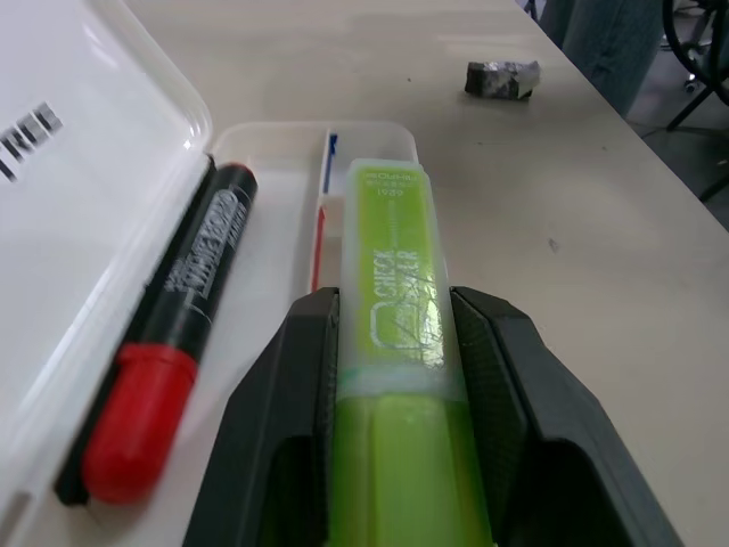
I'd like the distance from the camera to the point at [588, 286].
151 millimetres
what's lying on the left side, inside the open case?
It's a marker with a black body and a red cap.
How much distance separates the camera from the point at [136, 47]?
175 millimetres
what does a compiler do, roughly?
Translates source code into machine code
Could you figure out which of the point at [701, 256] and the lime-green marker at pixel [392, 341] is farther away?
the point at [701, 256]
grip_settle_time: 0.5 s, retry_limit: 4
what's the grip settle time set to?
The grip settle time is 0.5 s.
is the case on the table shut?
No, it's open.
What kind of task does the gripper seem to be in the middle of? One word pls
Grasping
